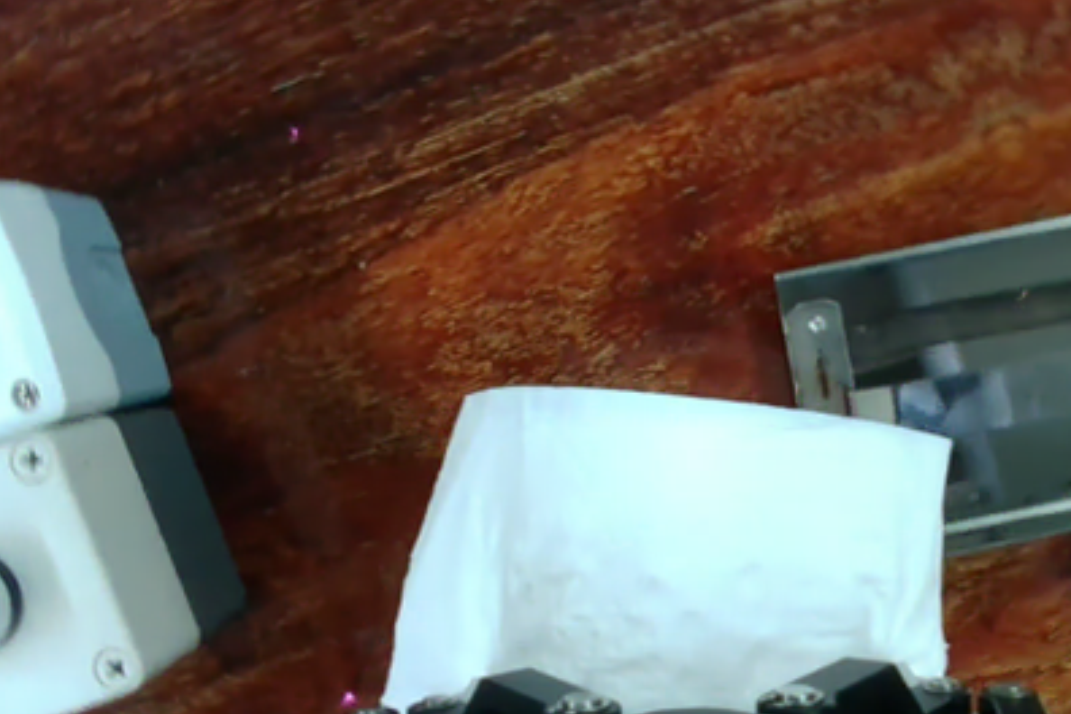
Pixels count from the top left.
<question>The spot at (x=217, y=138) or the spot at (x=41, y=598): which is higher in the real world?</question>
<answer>The spot at (x=41, y=598)</answer>
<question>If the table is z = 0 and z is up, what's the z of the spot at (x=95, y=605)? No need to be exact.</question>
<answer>About 8 cm</answer>
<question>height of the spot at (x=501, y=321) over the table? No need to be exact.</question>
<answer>About 0 cm</answer>
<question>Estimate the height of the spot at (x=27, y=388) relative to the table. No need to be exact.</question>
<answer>About 7 cm</answer>
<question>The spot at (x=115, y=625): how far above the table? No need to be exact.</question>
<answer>About 8 cm</answer>
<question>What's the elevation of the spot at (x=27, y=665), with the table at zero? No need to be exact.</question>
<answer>About 8 cm</answer>
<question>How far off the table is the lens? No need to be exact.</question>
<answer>About 41 cm</answer>
